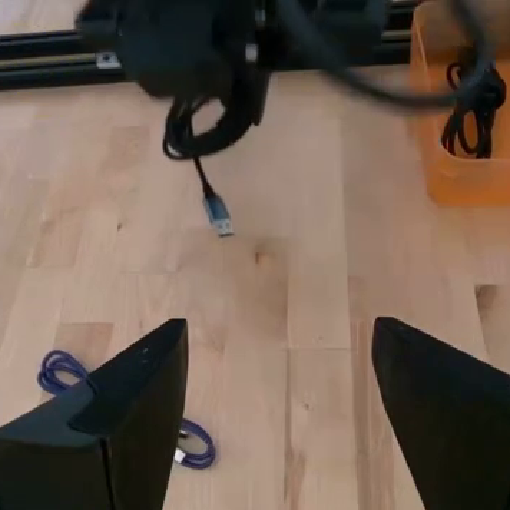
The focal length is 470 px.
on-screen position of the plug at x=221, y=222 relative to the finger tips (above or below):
Above
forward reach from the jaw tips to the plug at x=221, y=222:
11.4 inches
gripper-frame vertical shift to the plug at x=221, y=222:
1.9 inches down
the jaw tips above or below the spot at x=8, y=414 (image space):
Above
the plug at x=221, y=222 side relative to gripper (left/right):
Left
